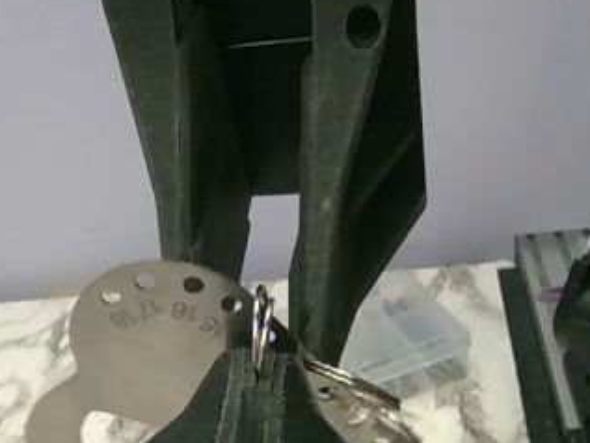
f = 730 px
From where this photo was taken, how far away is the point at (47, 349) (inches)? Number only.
31.0

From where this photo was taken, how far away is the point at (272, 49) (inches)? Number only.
7.8

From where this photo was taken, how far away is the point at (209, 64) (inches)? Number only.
7.6

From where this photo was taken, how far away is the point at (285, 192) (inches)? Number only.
9.0

